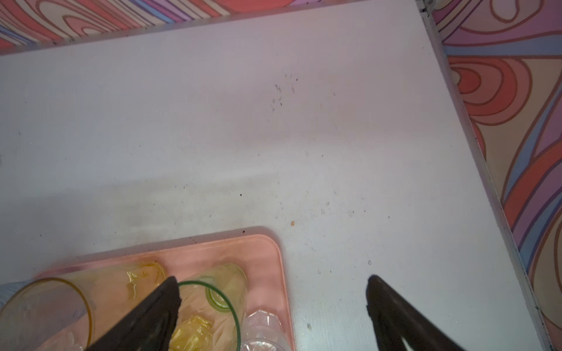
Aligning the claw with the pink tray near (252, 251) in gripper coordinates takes 1.2 inches to the left and 5.7 inches down.
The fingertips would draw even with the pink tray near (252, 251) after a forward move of 6.3 inches.
